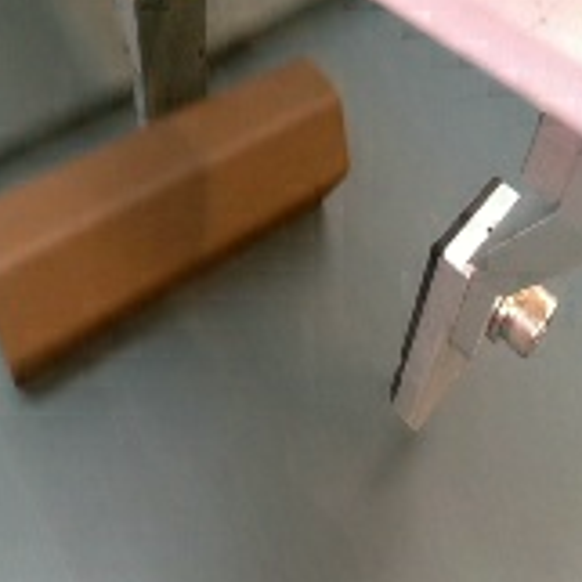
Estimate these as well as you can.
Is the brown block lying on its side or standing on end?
It is lying on its side.
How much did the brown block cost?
Can't tell from the photo.
Let me know the depth of the point at pixel (150, 215). Tell me briefly.
0.137 m.
How much further from the lens than pixel (525, 580) is pixel (384, 225)? Tell me briefly.
Just about 0.053 m.
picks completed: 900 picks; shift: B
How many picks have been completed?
900 picks
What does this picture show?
A long brown block with angled faces lies on a grey surface, near a metal finger with a shiny screw and a pink part at the upper right.
